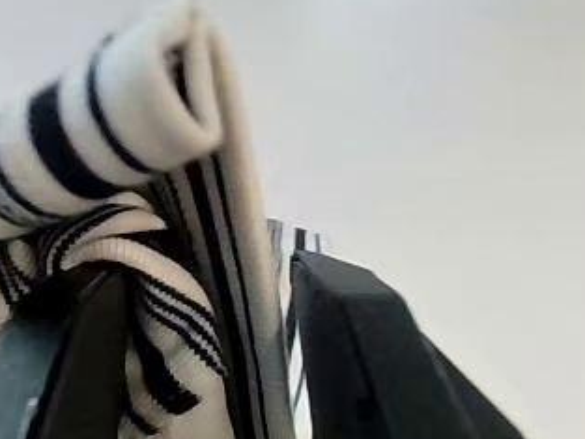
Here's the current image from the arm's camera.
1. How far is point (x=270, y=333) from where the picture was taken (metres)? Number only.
0.093
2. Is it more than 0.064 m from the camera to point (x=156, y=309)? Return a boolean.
True
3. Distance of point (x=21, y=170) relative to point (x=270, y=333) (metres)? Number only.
0.046
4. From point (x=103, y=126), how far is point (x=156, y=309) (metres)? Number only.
0.030
